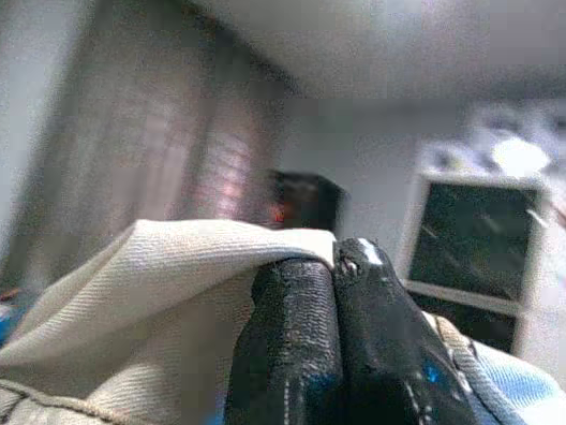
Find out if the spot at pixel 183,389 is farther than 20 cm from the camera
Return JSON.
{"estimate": false}

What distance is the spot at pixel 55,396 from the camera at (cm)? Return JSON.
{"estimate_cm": 9.7}

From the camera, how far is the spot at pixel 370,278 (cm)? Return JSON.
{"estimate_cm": 7.6}

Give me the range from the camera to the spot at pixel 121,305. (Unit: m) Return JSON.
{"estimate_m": 0.091}

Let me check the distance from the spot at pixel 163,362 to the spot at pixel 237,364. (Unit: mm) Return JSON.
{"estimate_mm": 30}

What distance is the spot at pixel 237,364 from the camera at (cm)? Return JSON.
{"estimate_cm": 6.7}

